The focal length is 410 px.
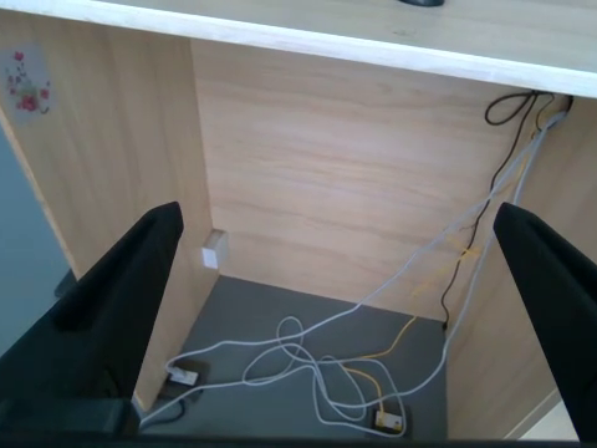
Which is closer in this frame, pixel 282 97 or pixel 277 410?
pixel 282 97

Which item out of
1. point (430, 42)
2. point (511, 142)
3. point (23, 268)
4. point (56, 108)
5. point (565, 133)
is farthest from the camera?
point (23, 268)

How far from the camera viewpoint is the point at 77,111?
23.73 inches

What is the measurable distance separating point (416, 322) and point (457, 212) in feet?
1.399

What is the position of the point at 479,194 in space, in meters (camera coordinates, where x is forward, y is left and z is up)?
(0.957, -0.429, 0.068)

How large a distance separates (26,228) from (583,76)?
171.4 cm

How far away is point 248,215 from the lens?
117.3 cm

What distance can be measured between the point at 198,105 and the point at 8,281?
101.2 cm

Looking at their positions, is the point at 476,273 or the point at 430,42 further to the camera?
the point at 476,273

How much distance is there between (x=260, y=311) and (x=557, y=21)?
1088 mm

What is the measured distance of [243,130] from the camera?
98.4 cm

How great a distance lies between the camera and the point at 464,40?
13.01 inches

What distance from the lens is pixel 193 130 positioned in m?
0.966

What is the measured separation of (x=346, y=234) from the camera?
44.84 inches

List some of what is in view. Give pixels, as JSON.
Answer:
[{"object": "cables", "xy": [325, 372]}]

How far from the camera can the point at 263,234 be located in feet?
3.987

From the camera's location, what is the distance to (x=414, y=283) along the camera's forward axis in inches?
47.24

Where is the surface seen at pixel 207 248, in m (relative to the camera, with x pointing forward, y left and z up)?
(1.203, 0.253, -0.069)
